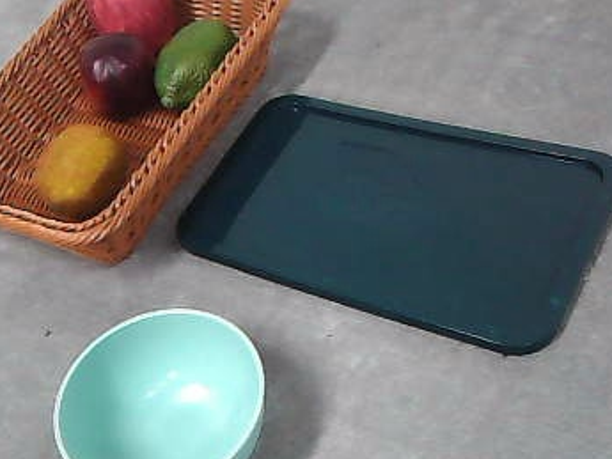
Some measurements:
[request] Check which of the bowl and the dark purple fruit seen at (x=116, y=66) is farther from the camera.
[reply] dark purple fruit
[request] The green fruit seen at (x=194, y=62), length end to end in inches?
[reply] 2.9
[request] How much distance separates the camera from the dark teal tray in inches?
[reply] 21.0
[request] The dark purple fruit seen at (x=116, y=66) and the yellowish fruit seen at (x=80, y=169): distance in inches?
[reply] 3.8
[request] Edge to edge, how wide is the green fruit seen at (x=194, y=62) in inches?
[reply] 1.7
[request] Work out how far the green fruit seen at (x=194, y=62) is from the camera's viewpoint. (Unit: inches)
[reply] 23.3
